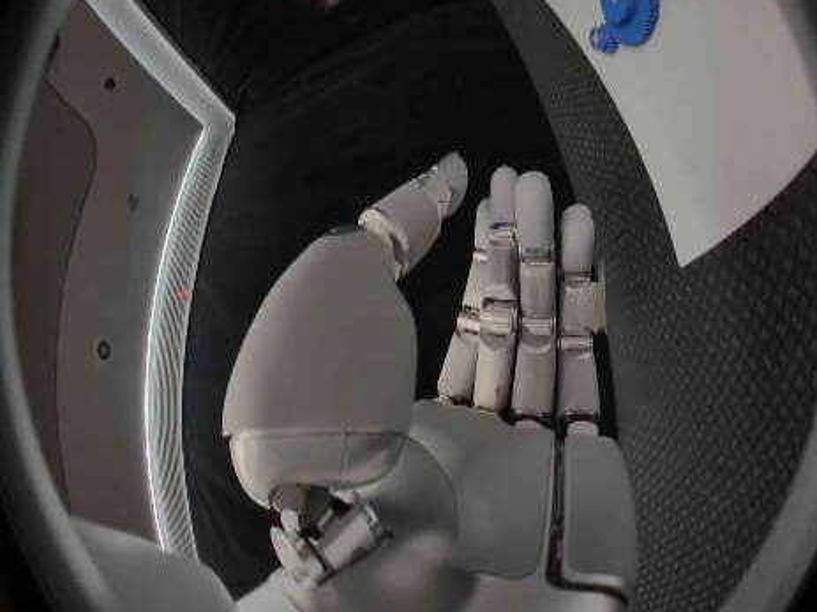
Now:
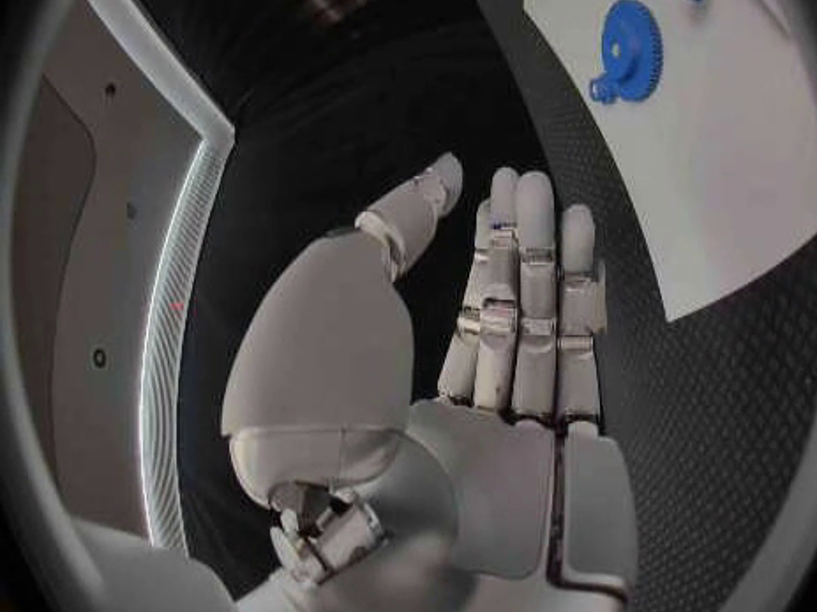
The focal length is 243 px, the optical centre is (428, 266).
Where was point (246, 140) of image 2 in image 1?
[246, 127]
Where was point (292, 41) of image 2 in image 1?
[291, 26]
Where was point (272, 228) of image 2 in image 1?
[274, 212]
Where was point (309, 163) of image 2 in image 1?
[311, 145]
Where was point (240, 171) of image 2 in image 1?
[242, 159]
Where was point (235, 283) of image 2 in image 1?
[238, 269]
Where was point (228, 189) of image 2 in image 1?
[230, 177]
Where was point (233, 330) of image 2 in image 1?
[237, 316]
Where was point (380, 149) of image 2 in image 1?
[381, 128]
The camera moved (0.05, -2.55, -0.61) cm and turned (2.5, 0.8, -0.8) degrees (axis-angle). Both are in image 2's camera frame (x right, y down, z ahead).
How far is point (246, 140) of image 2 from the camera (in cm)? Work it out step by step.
In image 1: (246, 127)
Lens distortion: too large to triangulate
Estimated depth ~ 130.1 cm
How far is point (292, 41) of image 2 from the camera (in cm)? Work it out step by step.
In image 1: (291, 26)
Lens distortion: too large to triangulate
Estimated depth ~ 99.8 cm
